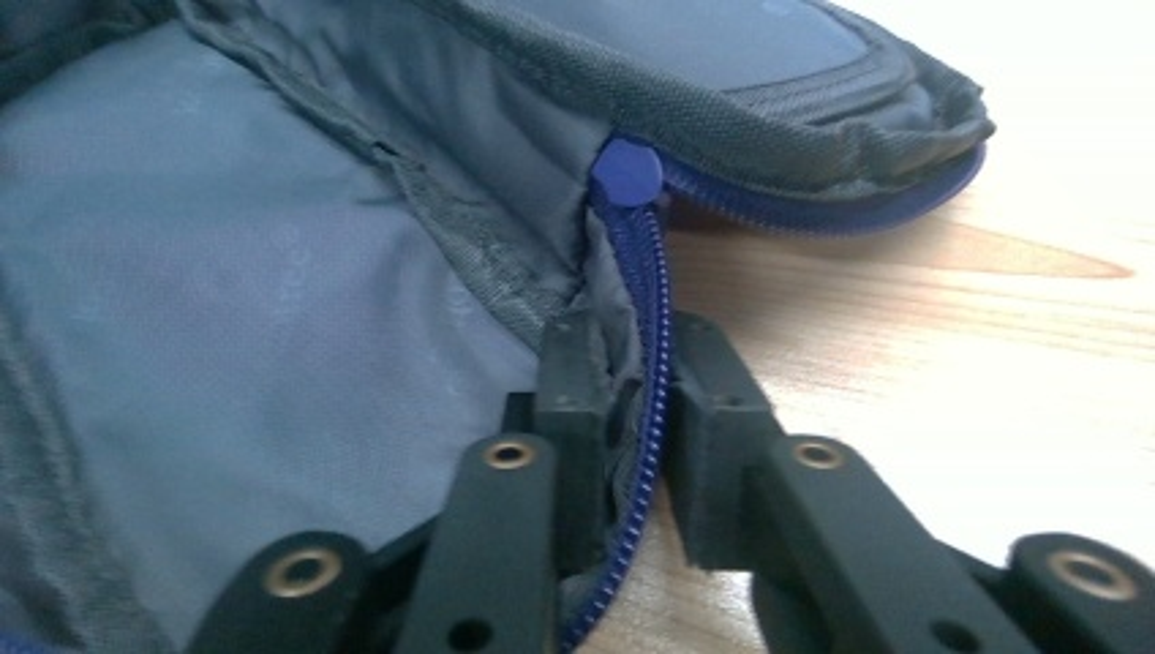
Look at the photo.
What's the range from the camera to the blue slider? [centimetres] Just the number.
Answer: 8.7
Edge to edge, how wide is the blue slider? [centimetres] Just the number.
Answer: 1.1
